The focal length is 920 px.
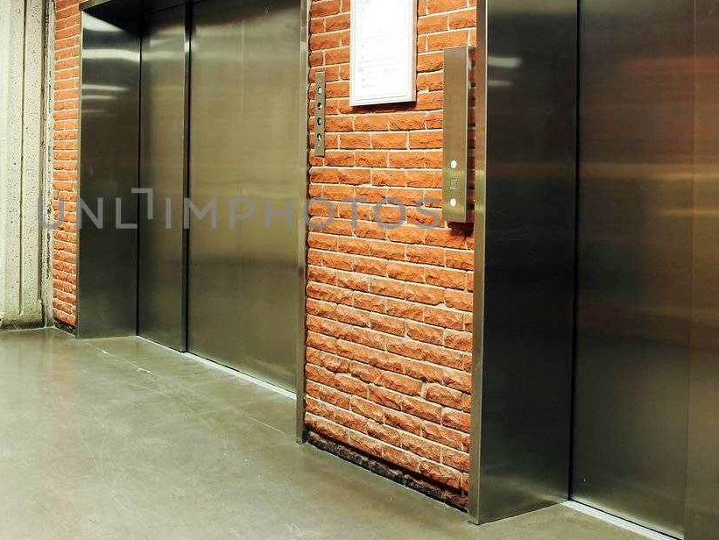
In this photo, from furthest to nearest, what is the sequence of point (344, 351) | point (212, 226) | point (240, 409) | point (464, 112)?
1. point (212, 226)
2. point (240, 409)
3. point (344, 351)
4. point (464, 112)

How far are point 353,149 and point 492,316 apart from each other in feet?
3.32

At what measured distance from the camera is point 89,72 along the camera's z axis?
20.6ft

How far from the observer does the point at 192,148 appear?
5.99m

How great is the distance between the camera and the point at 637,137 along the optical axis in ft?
11.2

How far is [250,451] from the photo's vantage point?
4151mm

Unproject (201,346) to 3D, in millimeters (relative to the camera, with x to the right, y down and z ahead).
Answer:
(-1046, 508, 6047)

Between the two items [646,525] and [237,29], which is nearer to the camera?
[646,525]

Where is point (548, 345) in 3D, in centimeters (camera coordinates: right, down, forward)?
(70, 28, 361)

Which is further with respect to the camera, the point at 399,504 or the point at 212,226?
the point at 212,226

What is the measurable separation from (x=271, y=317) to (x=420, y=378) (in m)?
1.85

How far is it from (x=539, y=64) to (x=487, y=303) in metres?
0.91

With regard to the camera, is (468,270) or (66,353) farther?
(66,353)

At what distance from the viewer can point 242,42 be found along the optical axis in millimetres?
5457

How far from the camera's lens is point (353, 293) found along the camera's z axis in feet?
13.2

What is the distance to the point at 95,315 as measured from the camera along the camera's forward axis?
650 cm

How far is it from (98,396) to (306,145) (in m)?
1.87

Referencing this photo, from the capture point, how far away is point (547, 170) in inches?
140

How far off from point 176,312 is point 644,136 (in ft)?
12.2

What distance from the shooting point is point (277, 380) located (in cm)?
535

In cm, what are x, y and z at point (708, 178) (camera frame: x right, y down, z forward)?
(115, -31, 323)

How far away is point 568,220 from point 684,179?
471 millimetres

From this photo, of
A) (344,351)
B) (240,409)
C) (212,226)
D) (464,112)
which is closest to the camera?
(464,112)
